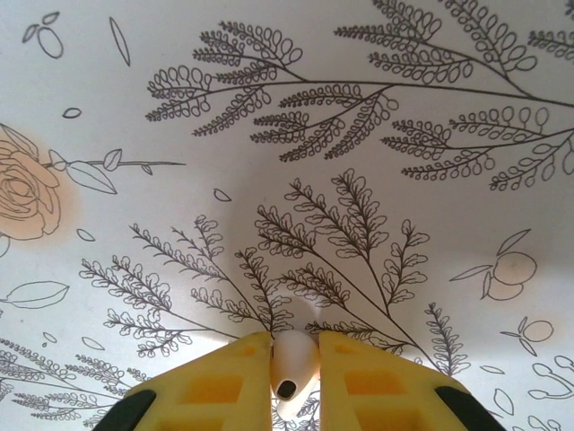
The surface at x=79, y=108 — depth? 7.4 centimeters
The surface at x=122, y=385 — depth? 10.9 centimeters
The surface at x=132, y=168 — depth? 7.8 centimeters
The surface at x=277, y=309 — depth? 9.1 centimeters
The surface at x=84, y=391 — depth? 11.2 centimeters
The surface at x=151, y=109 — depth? 7.3 centimeters
